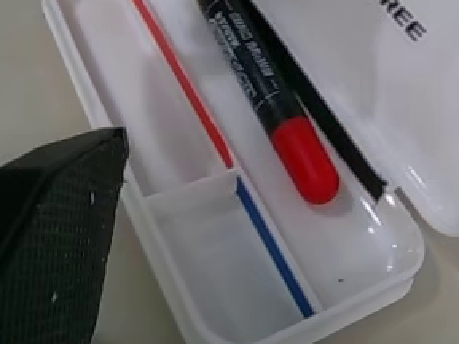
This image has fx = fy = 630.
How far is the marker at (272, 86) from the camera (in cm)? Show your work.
Physical span ≈ 1.7 cm
Opposite edges: (249, 99), (285, 79)
Span in pixels = sqrt((285 - 249)^2 + (99 - 79)^2) = 41 px
Depth = focal length * physical span / span in pixels = 630 * 1.7 / 41 = 26.1 cm
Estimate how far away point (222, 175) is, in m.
0.23
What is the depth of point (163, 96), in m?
0.27
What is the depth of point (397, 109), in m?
0.25
